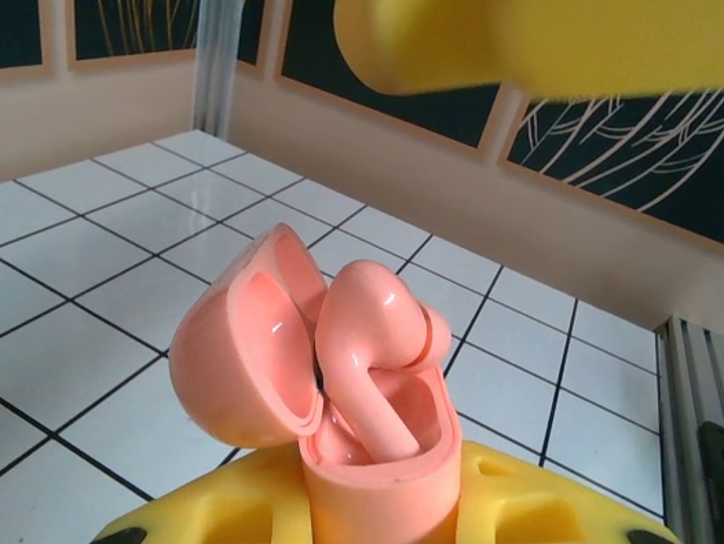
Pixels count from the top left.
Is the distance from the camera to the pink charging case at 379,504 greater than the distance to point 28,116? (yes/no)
No
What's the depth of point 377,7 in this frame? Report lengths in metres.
0.081 m, roughly.
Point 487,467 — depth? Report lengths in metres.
Estimated at 0.082 m.
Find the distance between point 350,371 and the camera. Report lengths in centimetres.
About 7.7 cm from the camera.
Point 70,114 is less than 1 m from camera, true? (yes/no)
Yes
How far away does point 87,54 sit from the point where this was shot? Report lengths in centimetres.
The camera is 62.6 cm from point 87,54.
